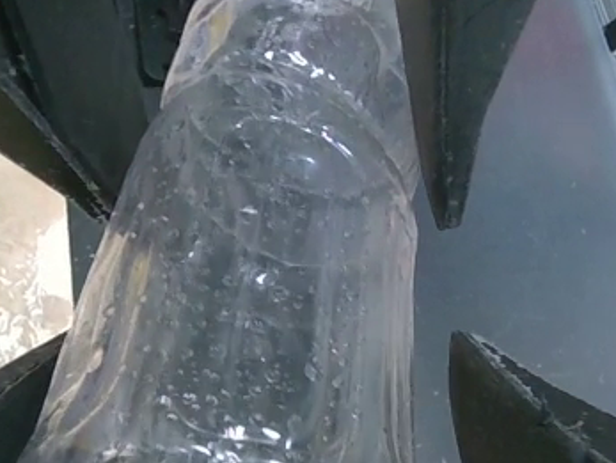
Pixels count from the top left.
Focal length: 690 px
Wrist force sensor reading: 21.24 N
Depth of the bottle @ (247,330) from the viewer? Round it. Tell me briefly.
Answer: The camera is 0.10 metres from the bottle @ (247,330).
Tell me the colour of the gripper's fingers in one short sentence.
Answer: The gripper's fingers are black.
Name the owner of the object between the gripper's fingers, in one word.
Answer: Unknown
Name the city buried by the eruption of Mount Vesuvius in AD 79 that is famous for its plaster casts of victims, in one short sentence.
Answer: The city was Pompeii.
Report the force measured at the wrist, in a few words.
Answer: 21.24 N
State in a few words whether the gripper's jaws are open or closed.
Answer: Open, around an object.
